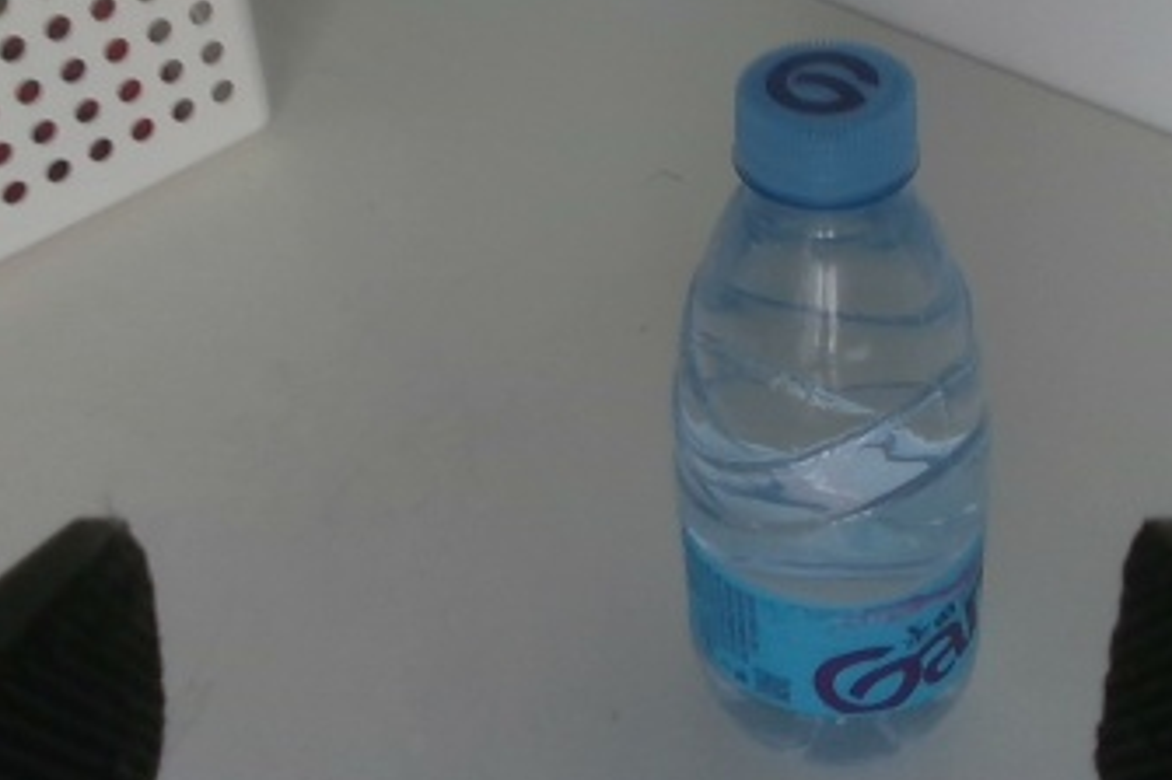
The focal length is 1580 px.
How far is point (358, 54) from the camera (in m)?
0.623
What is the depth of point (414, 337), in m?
0.488
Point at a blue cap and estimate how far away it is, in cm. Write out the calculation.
Pixel: (823, 92)
Endpoints: (736, 125), (914, 125)
Size in pixels = 914 - 736 = 178 px
Physical size ≈ 3.1 cm
Distance = focal length * physical size / size in pixels = 1580 * 3.1 / 178 = 27.5 cm
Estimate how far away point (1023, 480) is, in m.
0.418
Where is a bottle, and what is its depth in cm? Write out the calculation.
Pixel: (830, 431)
Endpoints: (673, 400), (984, 400)
Size in pixels = 984 - 673 = 311 px
Physical size ≈ 5.8 cm
Distance = focal length * physical size / size in pixels = 1580 * 5.8 / 311 = 29.5 cm
